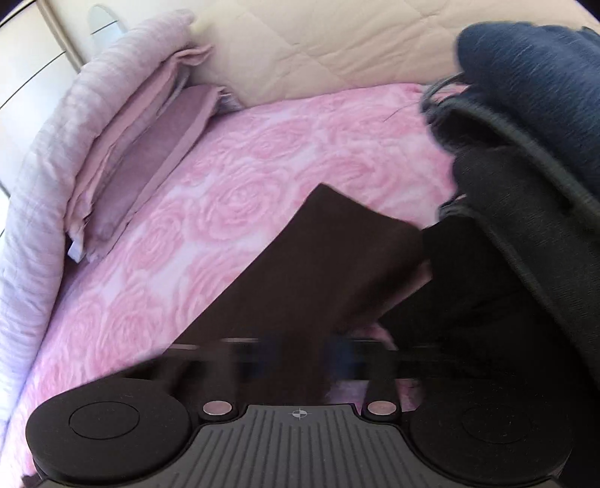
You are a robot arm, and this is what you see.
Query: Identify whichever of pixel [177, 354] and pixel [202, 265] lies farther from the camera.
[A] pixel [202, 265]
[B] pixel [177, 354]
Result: [A] pixel [202, 265]
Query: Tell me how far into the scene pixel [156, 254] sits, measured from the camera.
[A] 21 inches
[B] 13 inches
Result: [B] 13 inches
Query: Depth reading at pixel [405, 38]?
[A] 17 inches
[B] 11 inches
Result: [B] 11 inches
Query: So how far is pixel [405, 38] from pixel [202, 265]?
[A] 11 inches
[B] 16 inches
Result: [B] 16 inches
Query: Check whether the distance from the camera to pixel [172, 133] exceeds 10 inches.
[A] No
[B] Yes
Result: [B] Yes
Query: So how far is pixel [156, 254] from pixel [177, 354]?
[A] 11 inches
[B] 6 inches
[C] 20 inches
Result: [A] 11 inches
